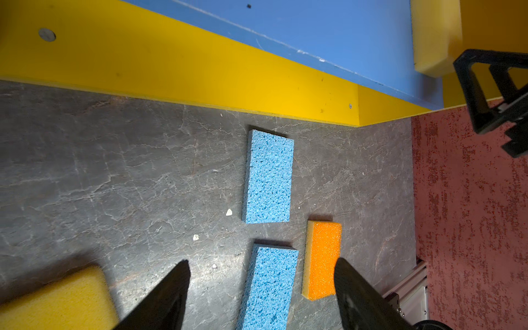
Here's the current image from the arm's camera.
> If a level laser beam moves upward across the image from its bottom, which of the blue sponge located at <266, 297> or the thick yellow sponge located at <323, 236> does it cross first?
the blue sponge
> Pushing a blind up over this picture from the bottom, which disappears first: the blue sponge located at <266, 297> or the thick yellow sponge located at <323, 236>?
the blue sponge
